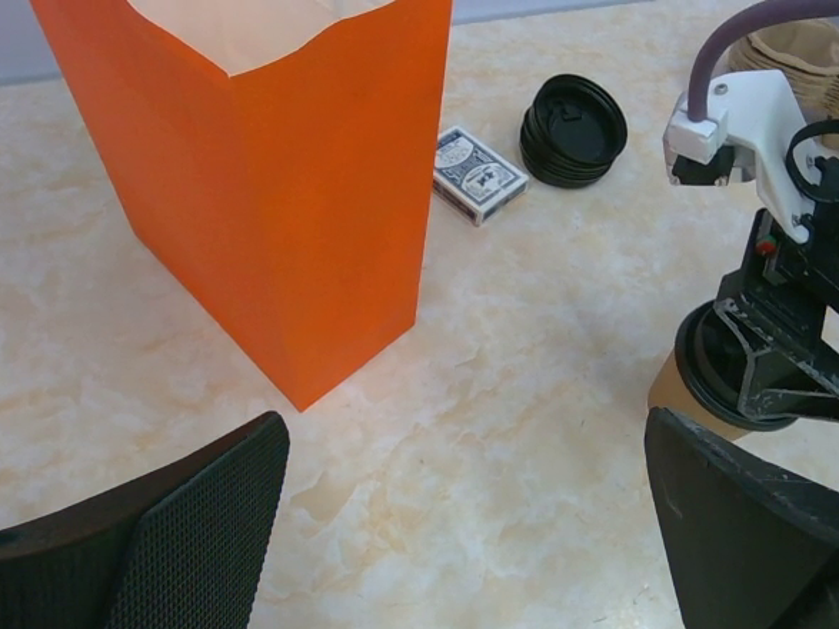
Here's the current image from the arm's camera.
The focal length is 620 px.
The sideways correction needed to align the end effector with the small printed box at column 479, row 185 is 0.4 inches to the right.
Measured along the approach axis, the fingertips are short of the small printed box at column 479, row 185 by 14.6 inches.
